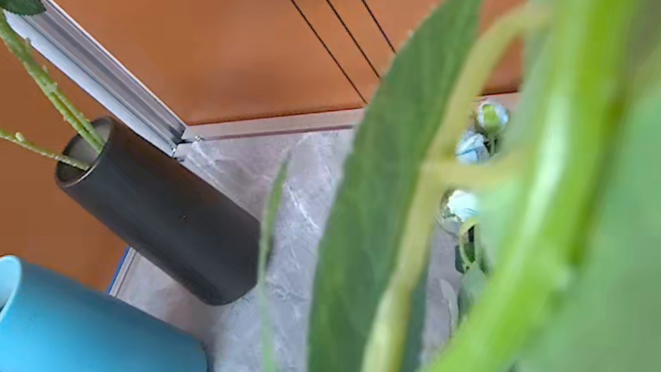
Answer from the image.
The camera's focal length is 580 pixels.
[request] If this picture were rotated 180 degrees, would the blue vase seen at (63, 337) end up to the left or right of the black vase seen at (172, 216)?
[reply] right
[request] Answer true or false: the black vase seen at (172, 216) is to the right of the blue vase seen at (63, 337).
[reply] true
